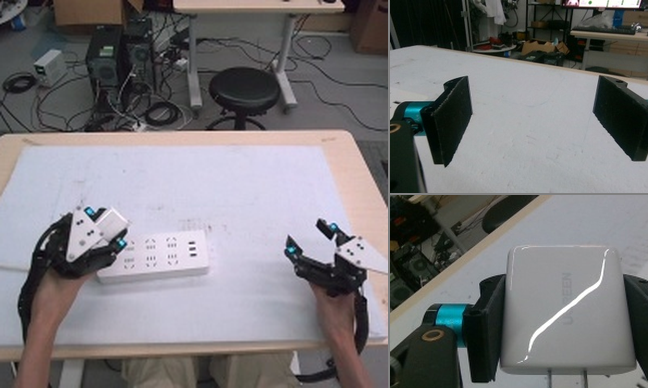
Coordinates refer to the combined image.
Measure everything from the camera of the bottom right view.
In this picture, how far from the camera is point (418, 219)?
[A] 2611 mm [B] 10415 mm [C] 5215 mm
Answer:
[A] 2611 mm
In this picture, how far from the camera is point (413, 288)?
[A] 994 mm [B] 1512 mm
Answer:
[B] 1512 mm
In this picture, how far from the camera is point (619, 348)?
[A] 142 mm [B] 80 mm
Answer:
[B] 80 mm
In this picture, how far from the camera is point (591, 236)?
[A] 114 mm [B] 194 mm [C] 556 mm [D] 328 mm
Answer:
[D] 328 mm
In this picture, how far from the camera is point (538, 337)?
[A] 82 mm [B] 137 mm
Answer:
[A] 82 mm
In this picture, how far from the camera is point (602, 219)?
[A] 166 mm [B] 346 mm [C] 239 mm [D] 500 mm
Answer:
[B] 346 mm
